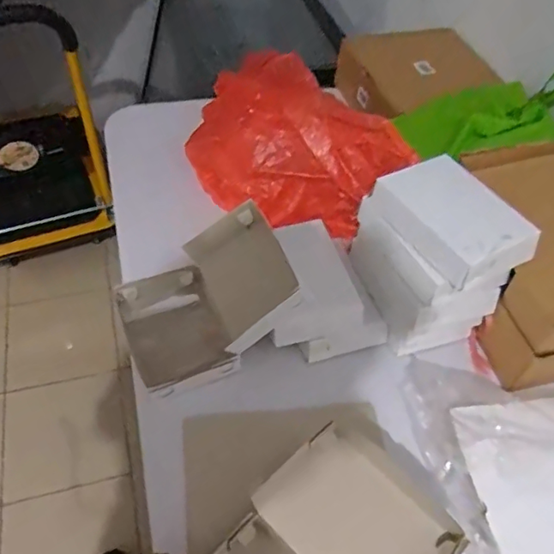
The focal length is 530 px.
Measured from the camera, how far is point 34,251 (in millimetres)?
1522

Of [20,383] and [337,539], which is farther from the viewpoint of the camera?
[20,383]

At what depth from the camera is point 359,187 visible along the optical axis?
0.77 m

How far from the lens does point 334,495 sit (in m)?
0.55

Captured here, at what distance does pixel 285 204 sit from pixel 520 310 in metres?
0.37

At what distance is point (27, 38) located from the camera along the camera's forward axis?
1052mm

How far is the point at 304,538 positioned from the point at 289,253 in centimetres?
32.9

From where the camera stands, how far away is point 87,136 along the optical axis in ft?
4.55

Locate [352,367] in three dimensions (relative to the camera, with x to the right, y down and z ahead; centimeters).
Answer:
(10.0, 12.0, 70.0)

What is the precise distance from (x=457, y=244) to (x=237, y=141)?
38.5 centimetres

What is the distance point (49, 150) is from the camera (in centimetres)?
139.3

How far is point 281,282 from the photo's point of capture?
2.036 feet

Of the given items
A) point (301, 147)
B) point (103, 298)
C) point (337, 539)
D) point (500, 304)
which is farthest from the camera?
point (103, 298)

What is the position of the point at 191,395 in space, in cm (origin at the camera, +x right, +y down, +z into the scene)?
(-10.5, 14.6, 65.2)

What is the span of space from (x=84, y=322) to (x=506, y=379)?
111.7cm

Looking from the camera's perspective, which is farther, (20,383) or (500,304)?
(20,383)

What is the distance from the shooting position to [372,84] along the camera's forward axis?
3.313 ft

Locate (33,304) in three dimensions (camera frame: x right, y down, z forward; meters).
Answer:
(-0.681, 0.078, 1.479)

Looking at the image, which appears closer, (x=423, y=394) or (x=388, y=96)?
(x=423, y=394)

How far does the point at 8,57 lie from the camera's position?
1088mm

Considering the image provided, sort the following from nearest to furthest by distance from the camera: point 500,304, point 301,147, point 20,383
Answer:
1. point 500,304
2. point 301,147
3. point 20,383

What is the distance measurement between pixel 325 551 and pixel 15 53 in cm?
108.5

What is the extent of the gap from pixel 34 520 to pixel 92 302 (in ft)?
1.84
